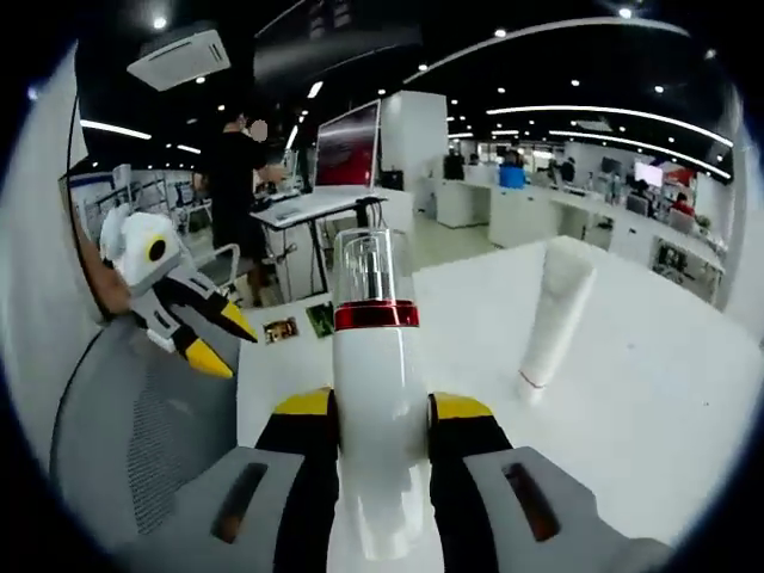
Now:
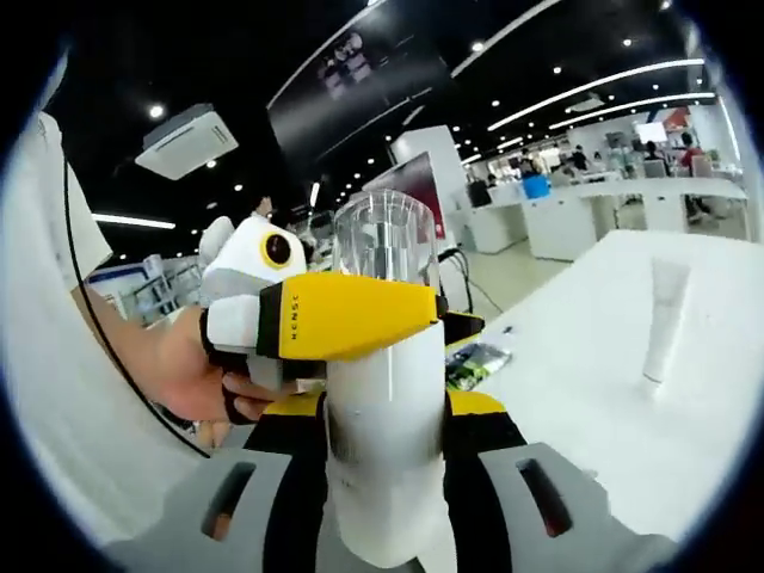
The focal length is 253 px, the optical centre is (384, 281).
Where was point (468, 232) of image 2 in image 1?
[433, 201]
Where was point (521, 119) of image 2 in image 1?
[522, 114]
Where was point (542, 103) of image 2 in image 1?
[549, 107]
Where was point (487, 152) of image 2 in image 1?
[481, 134]
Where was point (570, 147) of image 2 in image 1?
[562, 156]
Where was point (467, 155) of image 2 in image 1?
[458, 130]
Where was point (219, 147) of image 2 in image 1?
[212, 64]
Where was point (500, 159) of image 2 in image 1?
[491, 144]
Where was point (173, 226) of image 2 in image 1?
[149, 137]
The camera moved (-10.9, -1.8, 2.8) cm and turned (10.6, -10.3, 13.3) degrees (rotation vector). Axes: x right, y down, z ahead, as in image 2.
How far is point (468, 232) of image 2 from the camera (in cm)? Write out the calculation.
In image 1: (433, 201)
Lens distortion: small
Without the rotation = (433, 201) rotated by (-10.6, 10.3, -13.3) degrees = (464, 233)
Parallax in x = 464 - 468 = -4 px, too small to triangulate
Estimated depth ≈ 410.2 cm
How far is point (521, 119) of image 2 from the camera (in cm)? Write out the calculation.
In image 1: (522, 114)
Lens distortion: too large to triangulate
Estimated depth ≈ 427.1 cm
